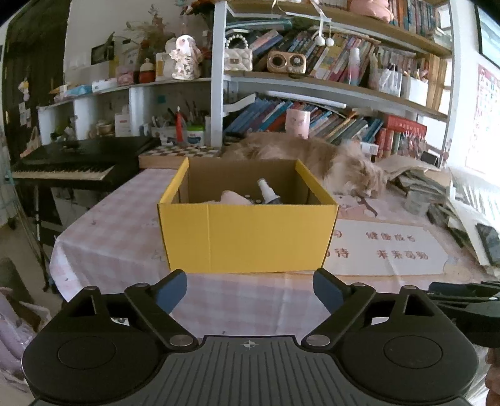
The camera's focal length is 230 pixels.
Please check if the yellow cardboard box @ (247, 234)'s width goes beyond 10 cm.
yes

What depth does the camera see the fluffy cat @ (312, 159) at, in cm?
65.3 cm

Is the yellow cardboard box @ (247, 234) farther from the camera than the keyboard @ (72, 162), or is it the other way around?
the keyboard

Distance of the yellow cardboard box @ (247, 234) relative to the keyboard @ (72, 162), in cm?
88.0 cm

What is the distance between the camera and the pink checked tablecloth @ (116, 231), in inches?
16.2 in

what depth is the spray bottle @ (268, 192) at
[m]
0.428 m

